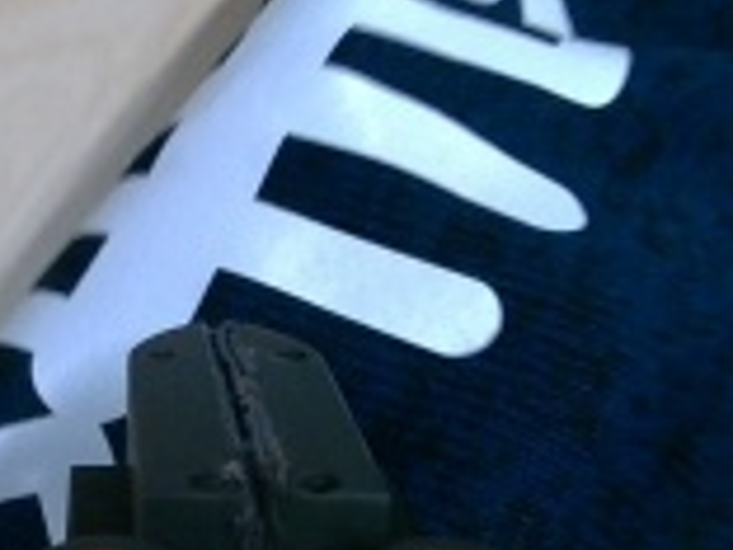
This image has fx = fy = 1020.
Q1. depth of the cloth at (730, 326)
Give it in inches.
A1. Approximately 7.1 in.

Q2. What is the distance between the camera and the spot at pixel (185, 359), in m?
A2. Close to 0.098 m.

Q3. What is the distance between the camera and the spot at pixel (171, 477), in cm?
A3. 8.0 cm.

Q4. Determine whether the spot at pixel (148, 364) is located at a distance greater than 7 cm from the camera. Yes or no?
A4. yes

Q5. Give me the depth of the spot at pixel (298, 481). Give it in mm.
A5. About 80 mm.

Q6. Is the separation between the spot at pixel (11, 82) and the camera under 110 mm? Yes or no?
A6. no

